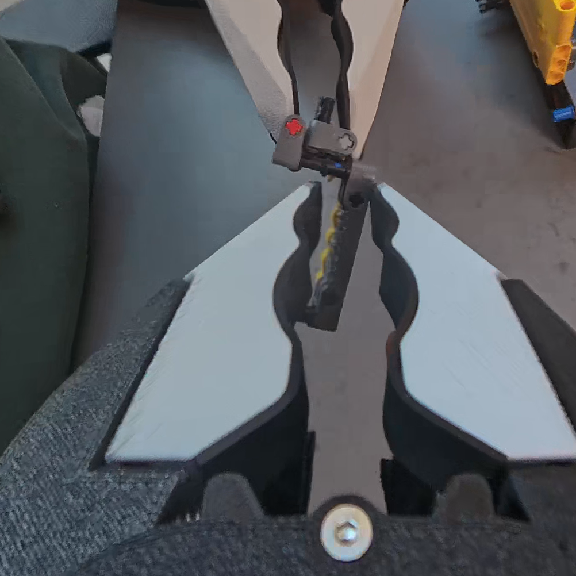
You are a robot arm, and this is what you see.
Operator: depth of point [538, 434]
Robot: 6.4 centimetres
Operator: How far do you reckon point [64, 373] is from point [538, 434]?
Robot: 25.5 centimetres
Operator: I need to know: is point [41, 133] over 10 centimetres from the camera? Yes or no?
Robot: Yes
